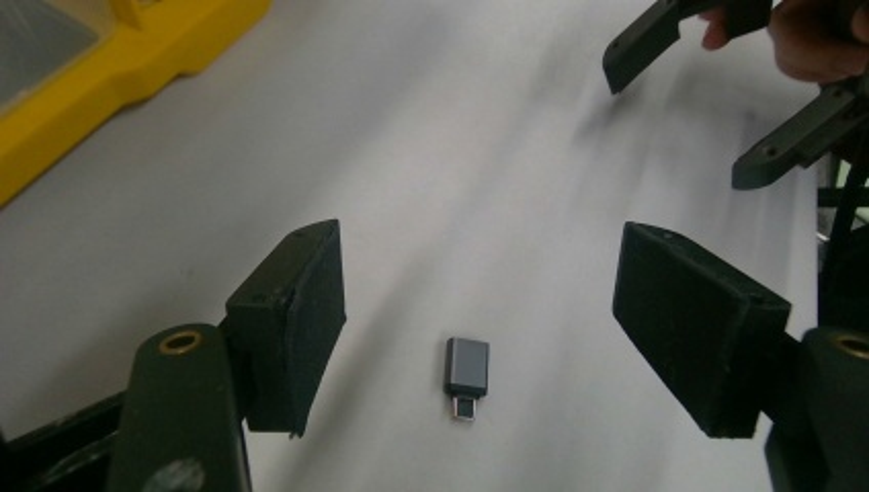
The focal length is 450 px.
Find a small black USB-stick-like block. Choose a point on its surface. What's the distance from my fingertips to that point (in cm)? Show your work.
Where the fingertips would meet: pixel (474, 254), depth ≈ 11.2 cm
Small black USB-stick-like block: pixel (466, 382), depth ≈ 15.1 cm
Ahead = object depth - fingertip depth = 15.1 - 11.2 = 3.9 cm
Right of the fingertips ≈ 0.1 cm
Down from the fingertips ≈ 4.4 cm
Total distance = √(ahead² + right² + down²) = √(3.9² + 0.1² + 4.4²) = 5.9 cm
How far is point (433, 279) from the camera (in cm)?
17.3
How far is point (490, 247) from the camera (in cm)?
18.6
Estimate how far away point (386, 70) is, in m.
0.213
